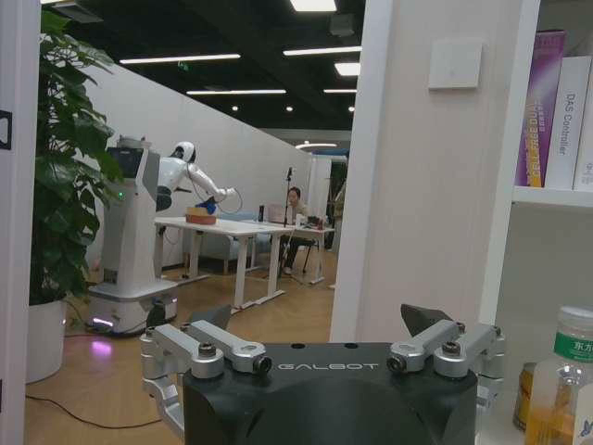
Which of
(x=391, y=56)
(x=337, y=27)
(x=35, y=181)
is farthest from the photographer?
(x=337, y=27)

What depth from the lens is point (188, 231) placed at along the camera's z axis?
14.583ft

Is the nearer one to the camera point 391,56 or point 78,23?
point 391,56

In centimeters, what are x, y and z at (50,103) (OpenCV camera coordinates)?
(-120.4, -60.0, 175.8)

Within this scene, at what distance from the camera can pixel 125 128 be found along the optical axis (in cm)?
379.2

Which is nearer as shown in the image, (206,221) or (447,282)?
(447,282)

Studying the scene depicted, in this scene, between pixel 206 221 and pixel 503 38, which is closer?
pixel 503 38

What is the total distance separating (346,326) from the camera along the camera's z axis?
74.2 centimetres

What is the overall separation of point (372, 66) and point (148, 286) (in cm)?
236.1

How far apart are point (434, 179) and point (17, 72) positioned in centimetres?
131.9

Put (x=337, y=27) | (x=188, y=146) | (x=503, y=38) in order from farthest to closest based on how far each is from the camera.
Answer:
(x=337, y=27) → (x=188, y=146) → (x=503, y=38)

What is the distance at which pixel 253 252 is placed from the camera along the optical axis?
16.062 feet

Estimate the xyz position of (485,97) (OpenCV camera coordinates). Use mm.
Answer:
(337, -231, 647)

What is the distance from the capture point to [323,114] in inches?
253.37

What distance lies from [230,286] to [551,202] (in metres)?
3.781

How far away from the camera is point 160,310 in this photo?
99.45 inches

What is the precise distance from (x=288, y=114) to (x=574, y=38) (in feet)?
20.708

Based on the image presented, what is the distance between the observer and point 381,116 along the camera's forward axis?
711mm

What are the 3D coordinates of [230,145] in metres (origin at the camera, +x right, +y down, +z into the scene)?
(-0.999, -1.209, 5.389)

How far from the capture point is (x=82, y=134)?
5.508 ft

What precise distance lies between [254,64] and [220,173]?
267.3 cm

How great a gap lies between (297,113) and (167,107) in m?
2.830

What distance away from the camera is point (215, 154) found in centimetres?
509.8
